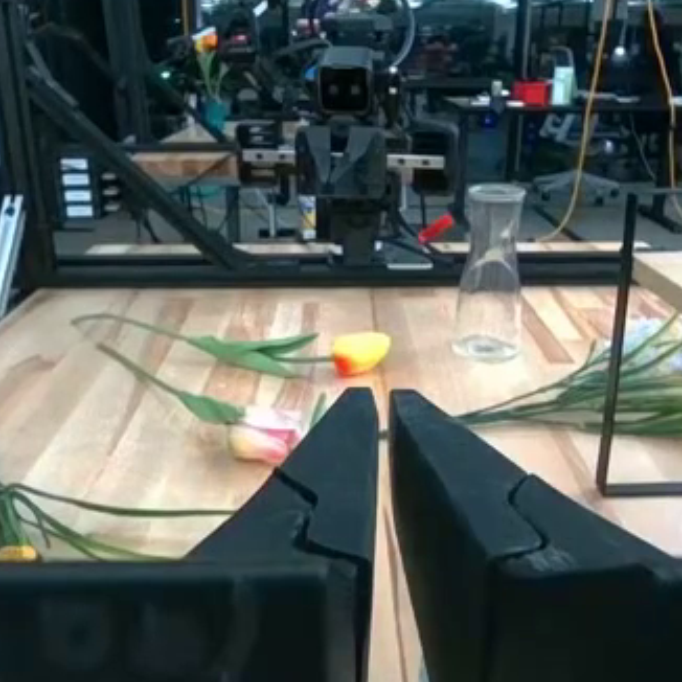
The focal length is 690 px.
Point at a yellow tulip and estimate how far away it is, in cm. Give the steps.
Location: (360, 350)
Endpoints: (331, 354), (385, 354)
Apparent size = 385 - 331 = 54 px
True size ~ 4.6 cm
Depth = focal length * true size / apparent size = 690 * 4.6 / 54 = 58.8 cm
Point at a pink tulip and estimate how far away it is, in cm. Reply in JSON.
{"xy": [262, 438], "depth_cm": 45.0}
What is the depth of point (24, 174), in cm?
72.8
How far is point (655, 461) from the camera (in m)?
0.436
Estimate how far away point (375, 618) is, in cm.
31.8
